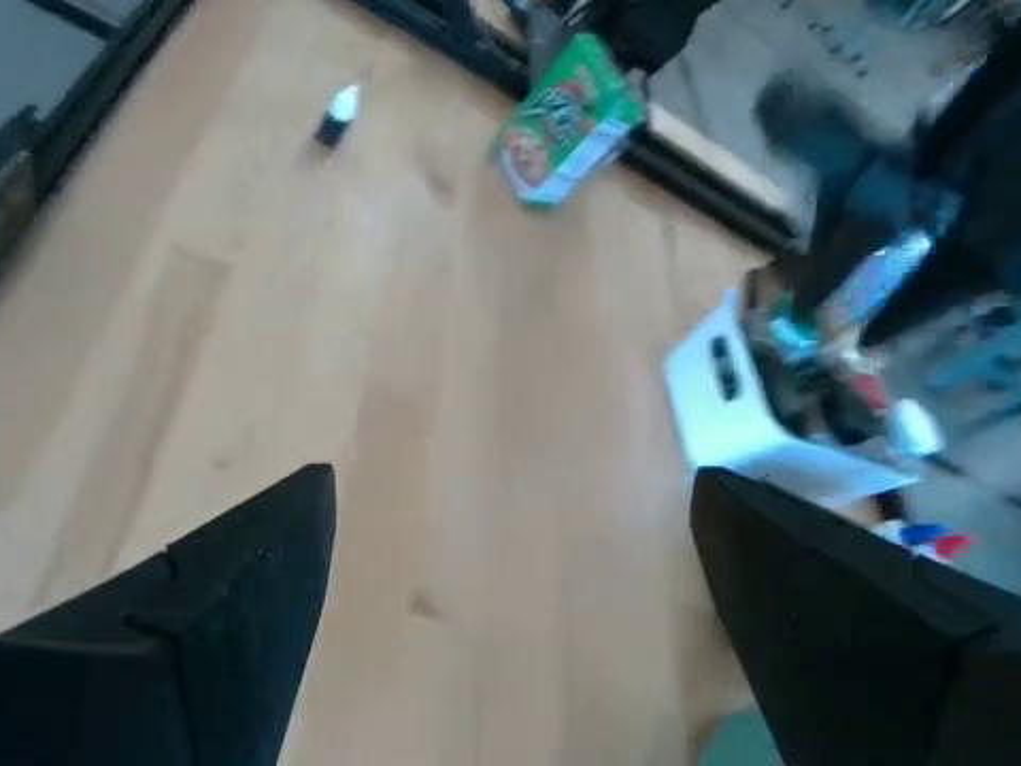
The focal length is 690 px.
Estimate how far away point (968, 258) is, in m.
0.303
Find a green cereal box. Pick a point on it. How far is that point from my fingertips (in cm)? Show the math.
Where the fingertips would meet: at (523, 495), depth ~ 10.9 cm
Green cereal box: at (579, 113), depth ~ 55.7 cm
Ahead = object depth - fingertip depth = 55.7 - 10.9 = 44.8 cm
Right of the fingertips ~ 8.9 cm
Down from the fingertips ~ -23.1 cm
Straight-line distance = sqrt(ahead**2 + right**2 + down**2) = sqrt(44.8**2 + 8.9**2 + (-23.1)**2) = 51.2 cm
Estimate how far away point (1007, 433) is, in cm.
339.6
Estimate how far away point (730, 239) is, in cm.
79.8
